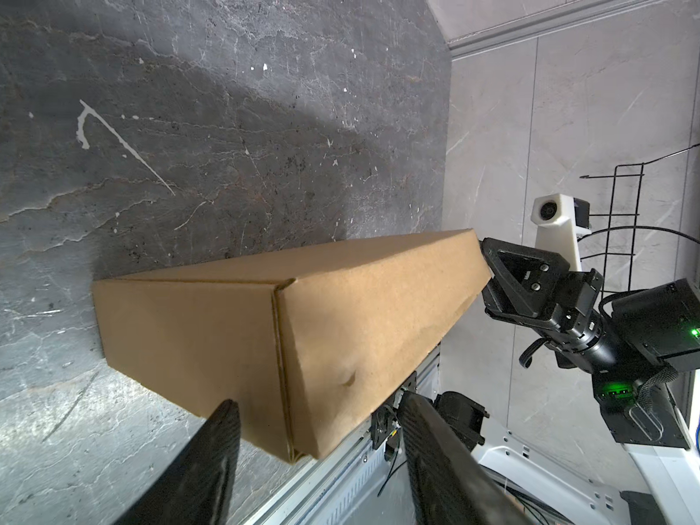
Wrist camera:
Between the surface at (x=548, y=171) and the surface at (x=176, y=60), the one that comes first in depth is the surface at (x=176, y=60).
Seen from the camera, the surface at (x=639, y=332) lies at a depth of 32.0 cm.
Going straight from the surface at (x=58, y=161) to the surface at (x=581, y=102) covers 90.2 cm.
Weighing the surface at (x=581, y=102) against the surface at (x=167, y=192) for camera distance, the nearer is the surface at (x=167, y=192).
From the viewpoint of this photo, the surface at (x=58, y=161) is 14.7 cm away.
